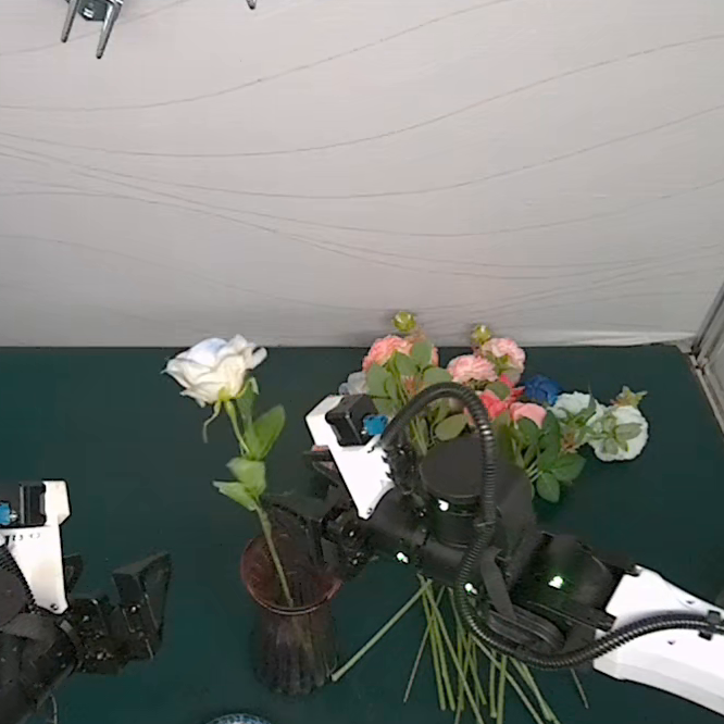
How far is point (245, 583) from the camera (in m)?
0.743
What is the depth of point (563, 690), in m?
0.899
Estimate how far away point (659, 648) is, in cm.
49.5
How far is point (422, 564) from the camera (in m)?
0.603
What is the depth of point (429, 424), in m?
1.072
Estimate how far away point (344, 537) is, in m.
0.613
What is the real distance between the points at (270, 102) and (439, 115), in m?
0.209
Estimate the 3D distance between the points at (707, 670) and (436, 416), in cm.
62.2
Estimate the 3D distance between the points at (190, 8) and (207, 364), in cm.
45.1
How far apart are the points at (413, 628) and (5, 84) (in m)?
0.801
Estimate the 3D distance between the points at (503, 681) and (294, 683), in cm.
23.6
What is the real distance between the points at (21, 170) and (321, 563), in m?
0.707
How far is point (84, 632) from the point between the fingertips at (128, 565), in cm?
10.2
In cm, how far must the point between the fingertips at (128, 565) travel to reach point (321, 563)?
15.8
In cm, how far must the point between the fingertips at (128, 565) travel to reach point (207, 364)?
18.0
